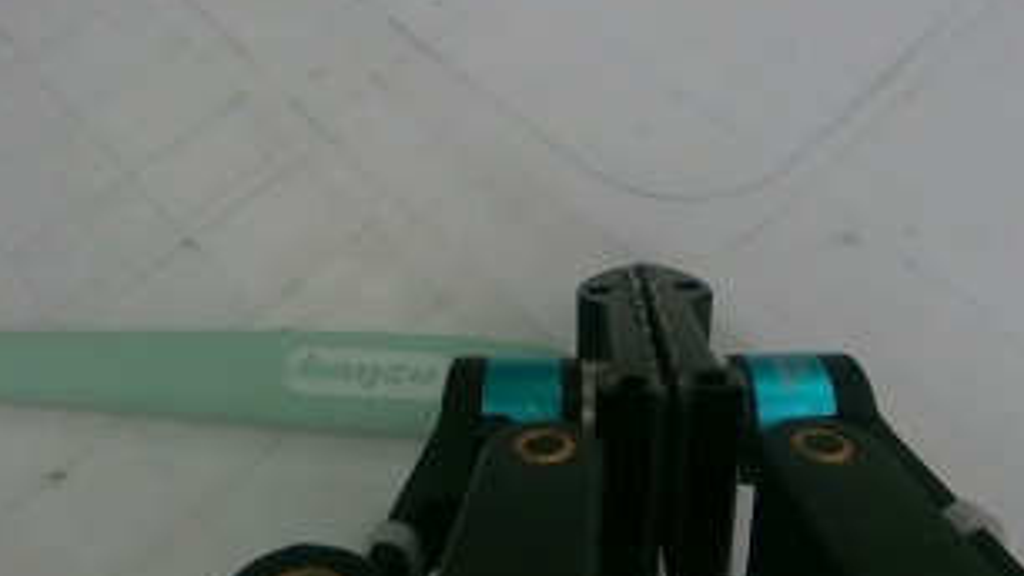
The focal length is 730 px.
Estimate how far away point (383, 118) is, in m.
0.131
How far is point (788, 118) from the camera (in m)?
0.129
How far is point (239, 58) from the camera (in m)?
0.138
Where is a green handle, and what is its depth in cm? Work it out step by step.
Position in the image: (168, 373)
Edges: (205, 420), (209, 333)
Span in pixels = √((209 - 205)² + (420 - 333)²) = 87 px
Real span ≈ 1.3 cm
Depth = focal length × real span / span in pixels = 730 × 1.3 / 87 = 10.9 cm
